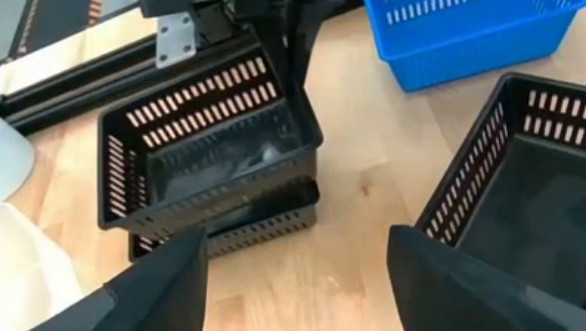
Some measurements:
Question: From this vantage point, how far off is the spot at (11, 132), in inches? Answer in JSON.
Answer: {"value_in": 21.0}

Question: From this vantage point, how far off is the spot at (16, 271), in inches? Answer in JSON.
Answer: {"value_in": 18.3}

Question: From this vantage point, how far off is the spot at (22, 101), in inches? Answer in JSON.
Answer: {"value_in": 23.9}

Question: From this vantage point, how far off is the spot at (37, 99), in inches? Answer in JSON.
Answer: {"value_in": 23.9}

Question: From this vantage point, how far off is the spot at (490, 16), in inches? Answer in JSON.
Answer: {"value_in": 18.2}

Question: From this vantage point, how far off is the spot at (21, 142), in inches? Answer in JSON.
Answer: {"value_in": 21.5}

